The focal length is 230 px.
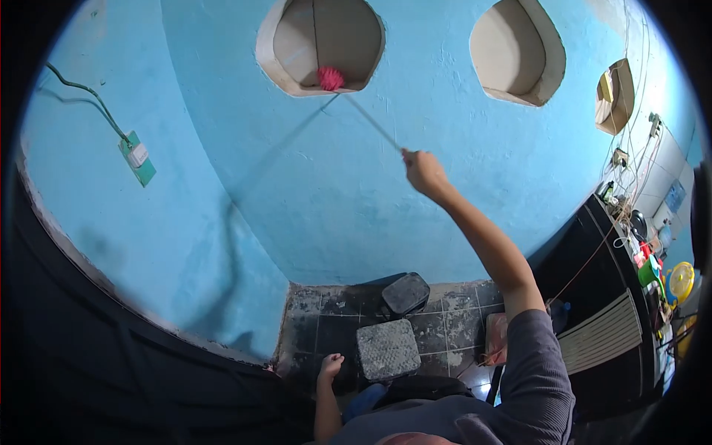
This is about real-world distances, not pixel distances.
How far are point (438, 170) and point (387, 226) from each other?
73.9 cm

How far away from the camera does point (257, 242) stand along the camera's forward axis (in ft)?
4.06

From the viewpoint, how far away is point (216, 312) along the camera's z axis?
0.81 meters

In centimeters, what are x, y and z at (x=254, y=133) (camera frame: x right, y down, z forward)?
(-40.6, -32.0, 75.7)

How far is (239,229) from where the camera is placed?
1057mm

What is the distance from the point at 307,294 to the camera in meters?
1.59

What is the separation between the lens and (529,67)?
56.6cm

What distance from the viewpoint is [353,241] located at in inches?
48.24

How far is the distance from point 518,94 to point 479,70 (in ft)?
0.68

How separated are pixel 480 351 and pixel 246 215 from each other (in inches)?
66.48

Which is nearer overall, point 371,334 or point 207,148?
point 207,148

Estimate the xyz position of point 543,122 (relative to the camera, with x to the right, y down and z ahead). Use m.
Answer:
(0.699, -0.363, 0.609)

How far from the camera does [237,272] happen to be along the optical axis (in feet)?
3.35

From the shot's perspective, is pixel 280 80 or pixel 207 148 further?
pixel 207 148

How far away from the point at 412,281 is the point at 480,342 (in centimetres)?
71.2

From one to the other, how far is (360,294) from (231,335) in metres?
0.97

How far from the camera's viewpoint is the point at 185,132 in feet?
2.15

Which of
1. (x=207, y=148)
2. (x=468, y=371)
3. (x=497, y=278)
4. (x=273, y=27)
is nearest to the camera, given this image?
(x=497, y=278)

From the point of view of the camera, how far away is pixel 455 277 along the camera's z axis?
59.46 inches

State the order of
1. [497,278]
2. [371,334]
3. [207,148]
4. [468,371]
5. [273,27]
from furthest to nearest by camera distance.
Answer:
[468,371]
[371,334]
[207,148]
[273,27]
[497,278]

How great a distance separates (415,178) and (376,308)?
1315 mm

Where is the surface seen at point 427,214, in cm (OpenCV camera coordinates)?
(31.5, -1.2, 106.6)

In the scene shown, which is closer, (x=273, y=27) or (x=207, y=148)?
(x=273, y=27)
